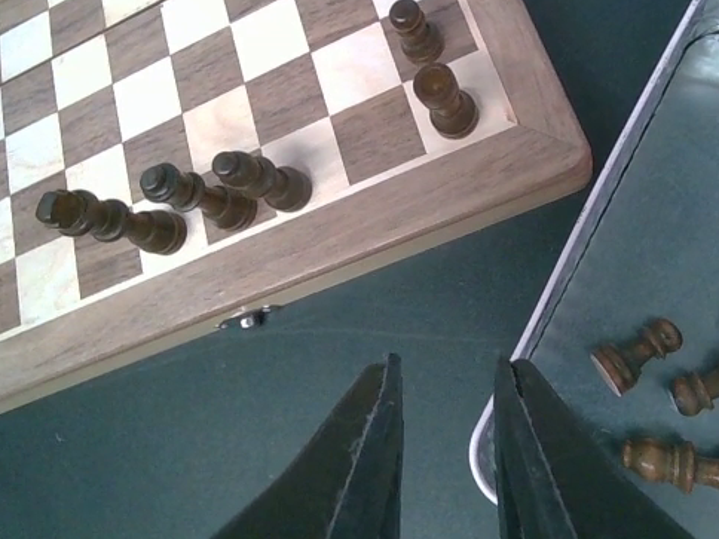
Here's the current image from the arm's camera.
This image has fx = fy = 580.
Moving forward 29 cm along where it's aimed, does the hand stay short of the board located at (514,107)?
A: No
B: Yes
A
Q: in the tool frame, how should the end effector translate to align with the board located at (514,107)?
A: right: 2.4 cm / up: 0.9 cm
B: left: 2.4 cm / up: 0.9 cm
A
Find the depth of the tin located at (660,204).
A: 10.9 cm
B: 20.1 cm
B
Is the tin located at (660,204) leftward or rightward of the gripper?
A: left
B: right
B
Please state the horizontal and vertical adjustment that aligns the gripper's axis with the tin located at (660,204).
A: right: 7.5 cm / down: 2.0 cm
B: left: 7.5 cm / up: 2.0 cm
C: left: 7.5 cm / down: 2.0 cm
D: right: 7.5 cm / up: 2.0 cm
A
